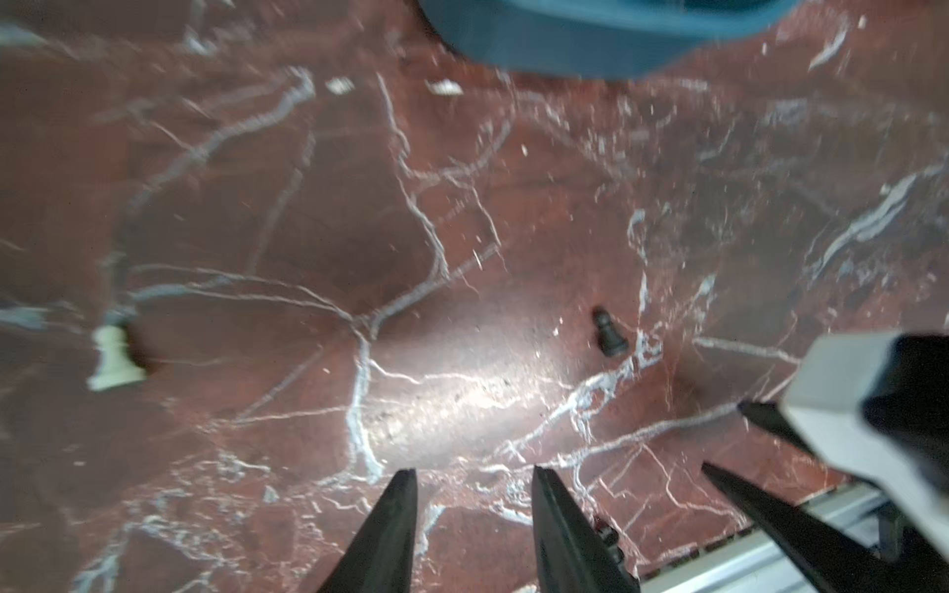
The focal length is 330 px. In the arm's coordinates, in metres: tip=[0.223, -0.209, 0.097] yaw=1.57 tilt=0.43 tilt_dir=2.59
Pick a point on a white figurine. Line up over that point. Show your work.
White figurine: at (116, 371)
Where the gripper would land: (437, 377)
Offset right in the picture ≈ -0.135 m
Offset up in the picture ≈ 0.017 m
Picture right, in the arm's axes = (cos(yaw), sin(yaw)) = (cos(1.57), sin(1.57)) = (0.001, 1.000)
Picture up, in the arm's axes = (-sin(yaw), cos(yaw)) = (-1.000, 0.001)
Move = offset right · picture right + offset up · picture up = -0.135 · (0.001, 1.000) + 0.017 · (-1.000, 0.001) = (-0.017, -0.135) m
Goal = tip + move = (0.223, -0.209) + (-0.017, -0.135) = (0.206, -0.344) m
Distance to move = √((-0.017)² + (-0.135)²) = 0.136 m
Lined up to begin with (within 0.02 m)? 0.136 ≥ 0.02, so no
